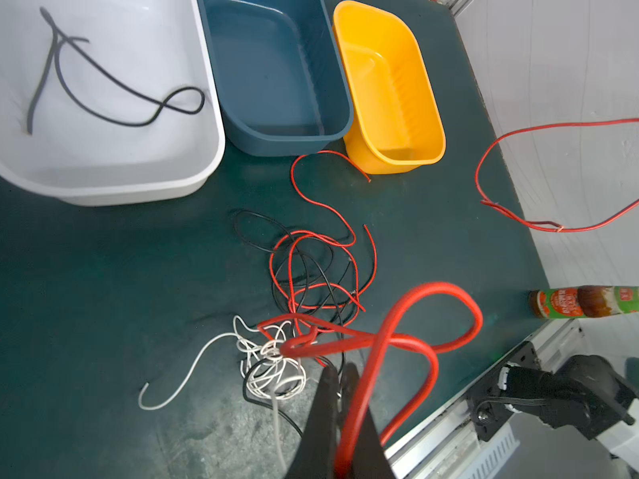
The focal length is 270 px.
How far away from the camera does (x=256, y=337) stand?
1.007ft

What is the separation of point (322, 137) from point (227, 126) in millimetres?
106

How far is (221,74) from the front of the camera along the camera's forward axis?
1.135 ft

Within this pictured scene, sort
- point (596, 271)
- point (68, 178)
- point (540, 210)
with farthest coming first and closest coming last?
point (540, 210) > point (596, 271) > point (68, 178)

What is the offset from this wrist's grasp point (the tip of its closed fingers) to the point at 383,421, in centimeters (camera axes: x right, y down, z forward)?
(7.8, 17.1, 25.3)

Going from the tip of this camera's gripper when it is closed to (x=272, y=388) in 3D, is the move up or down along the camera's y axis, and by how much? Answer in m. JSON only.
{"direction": "down", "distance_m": 0.104}

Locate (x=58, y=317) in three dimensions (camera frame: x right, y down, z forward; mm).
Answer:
(-222, 62, 246)

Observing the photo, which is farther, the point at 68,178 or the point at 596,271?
the point at 596,271

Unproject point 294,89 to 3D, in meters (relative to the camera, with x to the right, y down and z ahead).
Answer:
(-0.035, -0.204, 0.389)

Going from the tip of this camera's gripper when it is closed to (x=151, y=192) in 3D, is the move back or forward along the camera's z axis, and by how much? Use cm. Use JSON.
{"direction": "forward", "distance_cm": 15.1}

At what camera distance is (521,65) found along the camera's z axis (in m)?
0.567

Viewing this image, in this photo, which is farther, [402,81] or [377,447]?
[402,81]

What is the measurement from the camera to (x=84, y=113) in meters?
0.279

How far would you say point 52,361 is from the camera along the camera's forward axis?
0.240m

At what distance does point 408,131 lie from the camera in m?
0.463

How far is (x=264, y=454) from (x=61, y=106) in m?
0.380

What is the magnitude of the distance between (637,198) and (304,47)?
0.645 metres

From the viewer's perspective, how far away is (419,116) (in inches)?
17.43

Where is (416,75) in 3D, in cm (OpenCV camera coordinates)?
(16.5, -25.9, 43.6)

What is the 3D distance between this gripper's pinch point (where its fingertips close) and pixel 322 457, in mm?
33

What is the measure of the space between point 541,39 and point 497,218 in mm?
368

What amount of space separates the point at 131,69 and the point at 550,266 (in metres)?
0.834

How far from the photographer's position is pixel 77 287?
0.836ft

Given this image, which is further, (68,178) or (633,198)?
(633,198)

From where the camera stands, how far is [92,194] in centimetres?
21.9

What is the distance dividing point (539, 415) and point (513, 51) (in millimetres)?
679

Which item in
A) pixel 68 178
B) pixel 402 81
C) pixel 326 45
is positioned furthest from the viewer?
pixel 402 81
